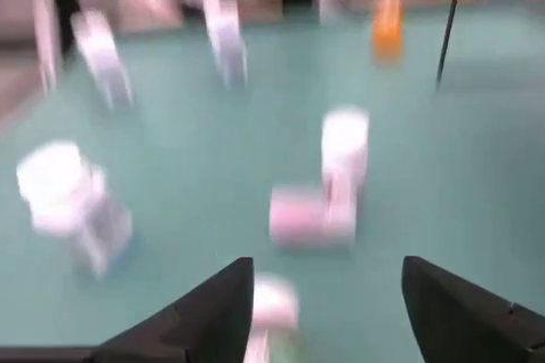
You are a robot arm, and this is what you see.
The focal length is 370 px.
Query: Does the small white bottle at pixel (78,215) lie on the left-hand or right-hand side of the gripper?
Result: left
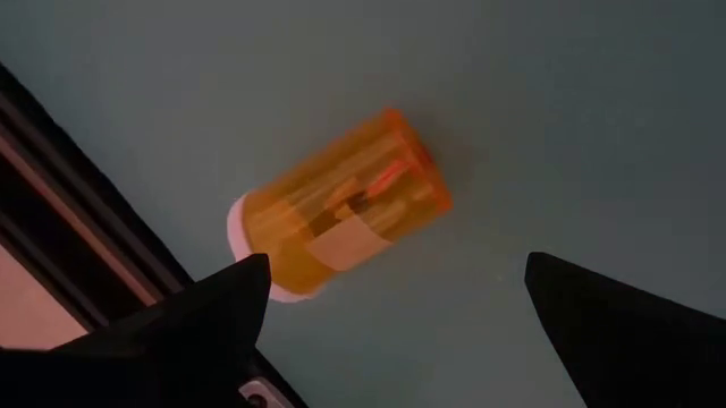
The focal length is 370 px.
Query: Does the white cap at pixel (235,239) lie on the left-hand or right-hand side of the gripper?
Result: left
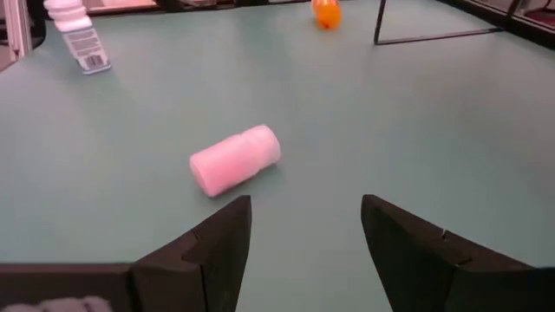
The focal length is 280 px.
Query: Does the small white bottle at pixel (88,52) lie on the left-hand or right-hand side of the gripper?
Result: left
